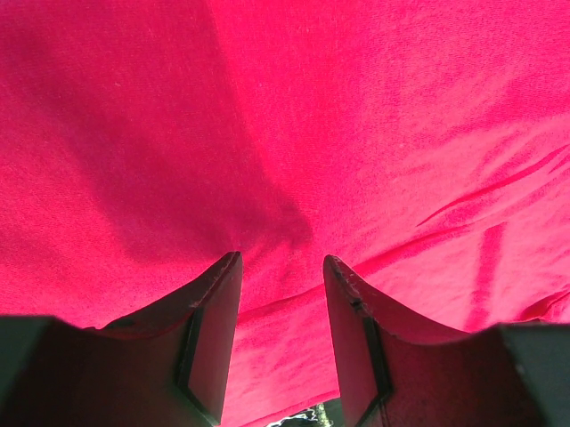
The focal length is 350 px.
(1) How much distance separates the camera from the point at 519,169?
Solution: Approximately 192 millimeters.
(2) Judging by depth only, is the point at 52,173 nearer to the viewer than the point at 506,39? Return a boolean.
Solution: true
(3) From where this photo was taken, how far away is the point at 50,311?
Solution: About 144 millimeters from the camera.
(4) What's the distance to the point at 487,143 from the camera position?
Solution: The camera is 173 millimeters from the point at 487,143.
